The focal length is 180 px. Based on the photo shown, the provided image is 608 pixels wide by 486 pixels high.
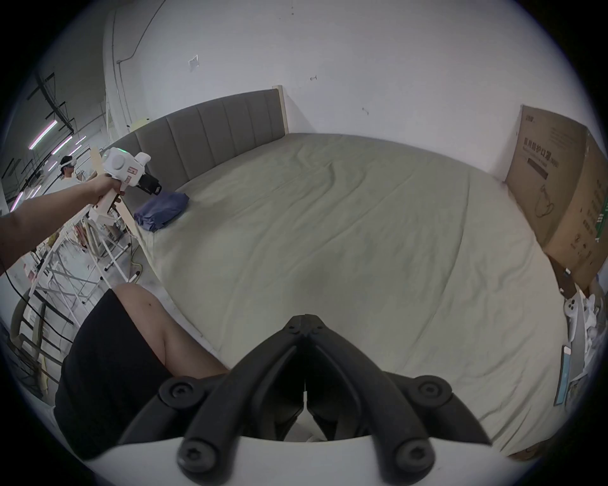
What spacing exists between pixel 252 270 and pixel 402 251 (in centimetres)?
27.9

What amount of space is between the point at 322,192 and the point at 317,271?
10.16 inches

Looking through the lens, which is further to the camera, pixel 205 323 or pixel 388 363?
pixel 205 323

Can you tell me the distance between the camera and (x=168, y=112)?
1.675m

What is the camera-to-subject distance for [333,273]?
292 mm

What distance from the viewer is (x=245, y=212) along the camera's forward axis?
451 mm

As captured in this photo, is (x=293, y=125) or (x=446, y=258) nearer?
(x=446, y=258)

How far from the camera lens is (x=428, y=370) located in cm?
16.1

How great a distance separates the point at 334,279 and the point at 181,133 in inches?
35.25

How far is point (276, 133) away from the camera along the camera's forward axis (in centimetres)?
109.0

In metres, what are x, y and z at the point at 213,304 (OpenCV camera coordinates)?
(-0.153, 0.104, 0.269)

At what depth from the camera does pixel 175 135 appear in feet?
1.907

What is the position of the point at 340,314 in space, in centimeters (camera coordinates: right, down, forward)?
(5.2, 10.1, 24.2)

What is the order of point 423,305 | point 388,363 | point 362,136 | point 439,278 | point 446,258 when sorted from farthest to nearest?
1. point 362,136
2. point 446,258
3. point 439,278
4. point 423,305
5. point 388,363

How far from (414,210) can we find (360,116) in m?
0.847

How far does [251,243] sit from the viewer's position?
1.191 ft

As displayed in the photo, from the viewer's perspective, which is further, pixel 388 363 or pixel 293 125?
pixel 293 125

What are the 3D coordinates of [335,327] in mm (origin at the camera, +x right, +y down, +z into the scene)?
(44, 116, 228)

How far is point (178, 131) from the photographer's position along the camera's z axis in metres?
0.586

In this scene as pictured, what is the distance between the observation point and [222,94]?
1.189 m

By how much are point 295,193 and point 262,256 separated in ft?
0.750

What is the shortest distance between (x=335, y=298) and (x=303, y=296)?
0.049 metres

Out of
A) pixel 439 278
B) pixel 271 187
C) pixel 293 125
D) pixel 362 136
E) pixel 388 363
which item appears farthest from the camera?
pixel 293 125
